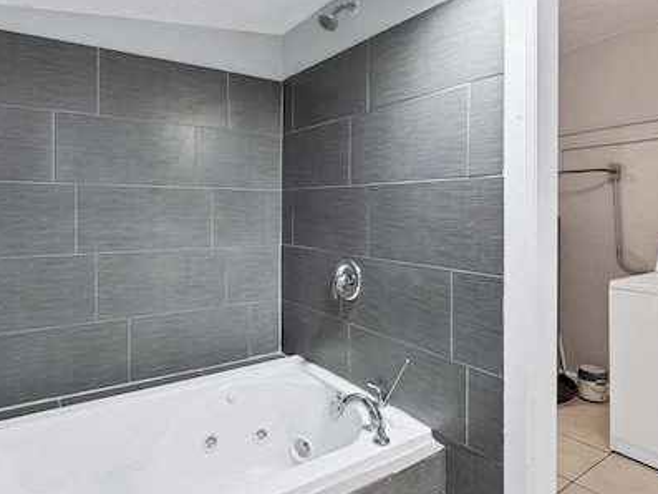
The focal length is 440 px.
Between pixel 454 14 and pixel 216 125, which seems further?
pixel 216 125

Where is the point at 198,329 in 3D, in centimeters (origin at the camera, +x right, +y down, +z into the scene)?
(-65, 39, 219)

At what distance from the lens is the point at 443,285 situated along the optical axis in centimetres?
156

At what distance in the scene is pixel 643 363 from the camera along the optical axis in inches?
91.8

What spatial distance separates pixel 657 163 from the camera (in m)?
2.75

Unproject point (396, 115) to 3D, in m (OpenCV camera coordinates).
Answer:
(0.25, -0.50, 1.66)

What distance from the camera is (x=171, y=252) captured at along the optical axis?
2082mm

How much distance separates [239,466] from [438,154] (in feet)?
5.26

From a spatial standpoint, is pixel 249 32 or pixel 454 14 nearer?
pixel 454 14

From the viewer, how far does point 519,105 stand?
1.27 meters

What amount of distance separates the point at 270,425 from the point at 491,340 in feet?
3.81

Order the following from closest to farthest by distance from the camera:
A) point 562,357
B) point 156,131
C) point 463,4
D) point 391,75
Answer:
point 463,4
point 391,75
point 156,131
point 562,357

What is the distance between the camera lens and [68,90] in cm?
178

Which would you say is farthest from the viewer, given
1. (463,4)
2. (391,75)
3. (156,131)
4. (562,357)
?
(562,357)

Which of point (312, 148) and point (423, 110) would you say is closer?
point (423, 110)

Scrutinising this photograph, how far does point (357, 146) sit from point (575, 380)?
2.44 meters

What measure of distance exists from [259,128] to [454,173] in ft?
3.85

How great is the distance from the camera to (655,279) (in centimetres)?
246

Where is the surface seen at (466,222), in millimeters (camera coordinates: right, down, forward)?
(445, -84, 1459)

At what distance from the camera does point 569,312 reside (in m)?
3.30

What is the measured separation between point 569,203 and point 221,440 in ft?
9.02

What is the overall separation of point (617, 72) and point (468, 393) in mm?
2571

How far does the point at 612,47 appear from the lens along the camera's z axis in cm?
291
